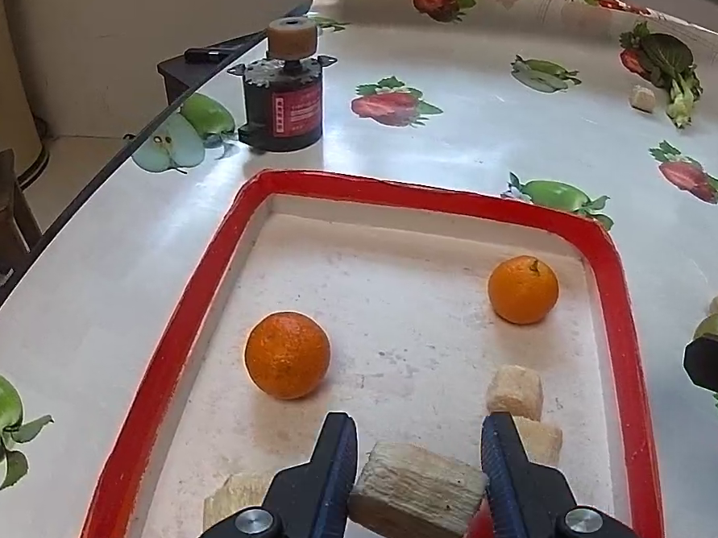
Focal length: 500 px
If the partly hidden orange seen at (520, 288) were pushed sideways until it fit snugly against the pale sugarcane chunk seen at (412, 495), which way would it travel in the photo, left or right?
left

Suppose the image is rotated so its right edge becomes the top edge. Would the partly hidden orange seen at (520, 288) be above or below the pale sugarcane chunk?
above

A horizontal line sweeps down the photo from the top edge. Which of the pale sugarcane chunk or the partly hidden orange seen at (520, 288) does it touch first?
the partly hidden orange

